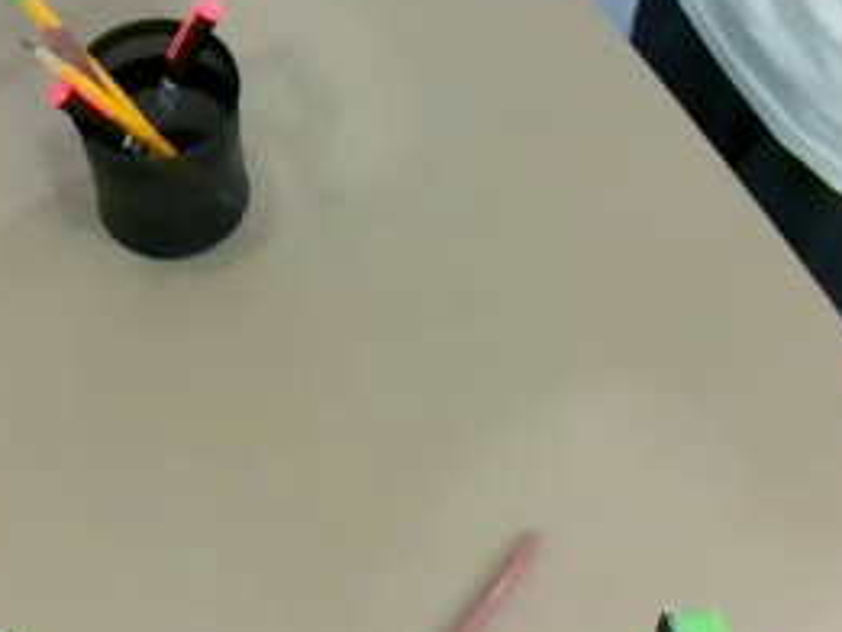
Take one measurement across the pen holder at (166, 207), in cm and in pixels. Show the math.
Actual span ≈ 12.0 cm
Edge pixels: (147, 20), (164, 255)
Span in the image = √((164 - 147)² + (255 - 20)²) = 236 px
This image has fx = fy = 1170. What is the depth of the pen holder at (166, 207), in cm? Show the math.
Depth = focal length × actual span / span in the image = 1170 × 12.0 / 236 = 59.5 cm
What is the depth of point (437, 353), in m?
0.589
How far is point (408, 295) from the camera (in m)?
0.602
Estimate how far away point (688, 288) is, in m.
0.605
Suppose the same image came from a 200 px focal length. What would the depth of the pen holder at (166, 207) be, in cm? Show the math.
Depth = focal length × actual span / span in the image = 200 × 12.0 / 236 = 10.2 cm
